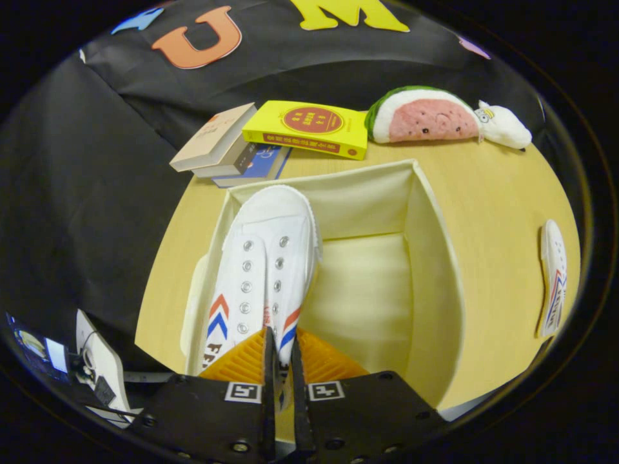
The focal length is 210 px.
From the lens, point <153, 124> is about 570 mm away.
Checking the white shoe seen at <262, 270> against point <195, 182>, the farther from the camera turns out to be point <195, 182>.
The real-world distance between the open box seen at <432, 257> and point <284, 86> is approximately 687 mm.
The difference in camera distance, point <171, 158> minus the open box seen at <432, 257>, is 553 mm.
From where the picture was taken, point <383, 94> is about 495 mm away.
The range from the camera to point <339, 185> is 193 mm.
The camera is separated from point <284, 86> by 505 mm.
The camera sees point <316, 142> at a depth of 387 mm.
